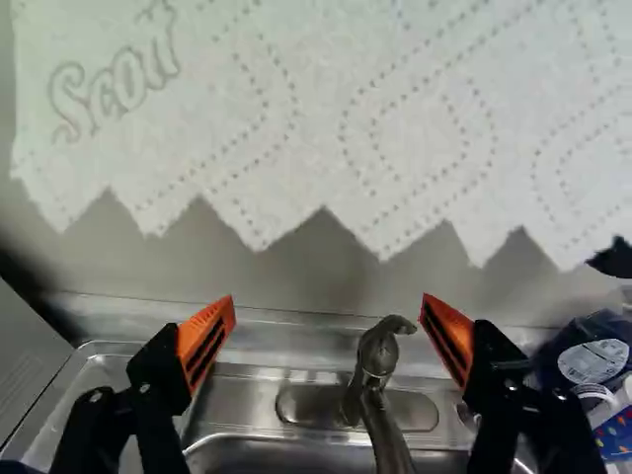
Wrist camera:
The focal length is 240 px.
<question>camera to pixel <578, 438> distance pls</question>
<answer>8.1 cm</answer>
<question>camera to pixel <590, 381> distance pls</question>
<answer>33.1 cm</answer>
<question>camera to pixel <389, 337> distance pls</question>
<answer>25.6 cm</answer>
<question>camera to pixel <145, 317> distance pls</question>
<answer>38.9 cm</answer>
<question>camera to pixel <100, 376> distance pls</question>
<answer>39.0 cm</answer>
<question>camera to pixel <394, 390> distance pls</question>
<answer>40.3 cm</answer>
